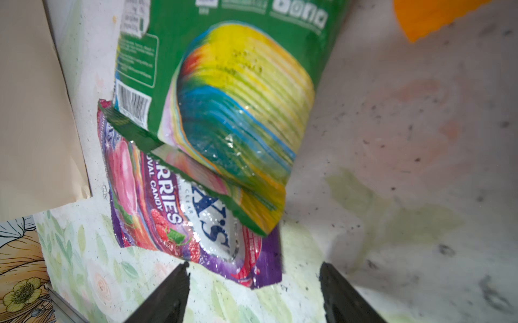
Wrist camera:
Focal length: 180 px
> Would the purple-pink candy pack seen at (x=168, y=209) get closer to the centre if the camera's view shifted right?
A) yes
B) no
B
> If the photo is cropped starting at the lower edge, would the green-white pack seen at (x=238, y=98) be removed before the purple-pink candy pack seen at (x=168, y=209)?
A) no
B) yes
A
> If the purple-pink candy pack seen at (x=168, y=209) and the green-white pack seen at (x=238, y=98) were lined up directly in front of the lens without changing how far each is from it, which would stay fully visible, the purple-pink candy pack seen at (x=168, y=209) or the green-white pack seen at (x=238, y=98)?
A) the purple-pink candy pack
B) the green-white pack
B
